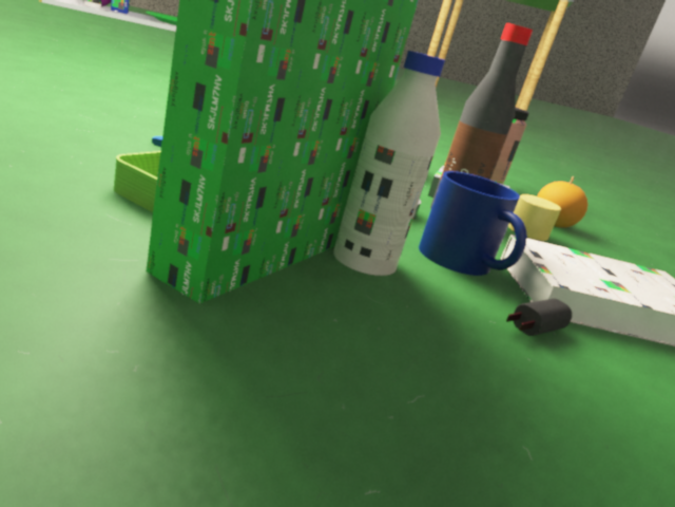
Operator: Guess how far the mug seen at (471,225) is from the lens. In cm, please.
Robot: 50.5 cm
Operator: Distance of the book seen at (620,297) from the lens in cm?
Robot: 48.5 cm
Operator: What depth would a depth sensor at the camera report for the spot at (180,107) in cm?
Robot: 32.3 cm
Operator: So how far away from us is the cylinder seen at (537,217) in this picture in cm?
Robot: 68.2 cm
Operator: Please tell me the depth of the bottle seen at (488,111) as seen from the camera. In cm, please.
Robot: 63.0 cm
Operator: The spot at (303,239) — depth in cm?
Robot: 44.2 cm
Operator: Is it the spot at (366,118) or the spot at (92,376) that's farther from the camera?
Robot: the spot at (366,118)
